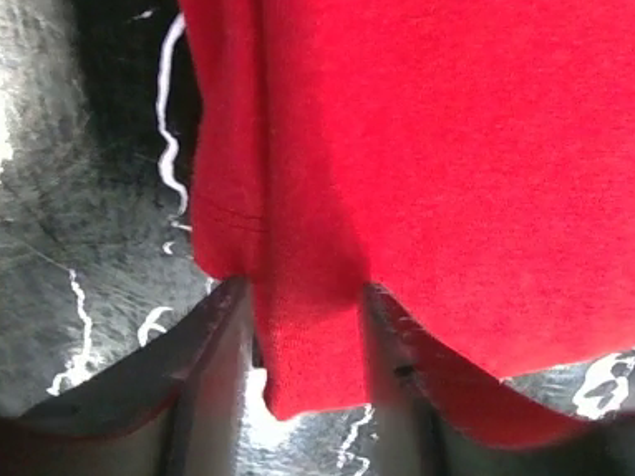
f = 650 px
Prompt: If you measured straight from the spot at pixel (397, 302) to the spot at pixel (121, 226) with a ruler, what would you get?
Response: ~6.6 cm

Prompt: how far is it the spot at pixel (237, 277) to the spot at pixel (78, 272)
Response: ~4.2 cm

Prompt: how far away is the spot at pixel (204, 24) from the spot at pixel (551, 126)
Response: ~7.9 cm

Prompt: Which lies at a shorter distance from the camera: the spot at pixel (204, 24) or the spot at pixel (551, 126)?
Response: the spot at pixel (204, 24)

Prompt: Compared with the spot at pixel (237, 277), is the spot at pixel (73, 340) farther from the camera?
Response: yes

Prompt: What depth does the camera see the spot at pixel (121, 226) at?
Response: ~14.8 cm

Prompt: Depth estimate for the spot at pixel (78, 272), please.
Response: ~15.3 cm

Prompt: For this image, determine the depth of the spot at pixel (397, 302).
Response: ~12.6 cm

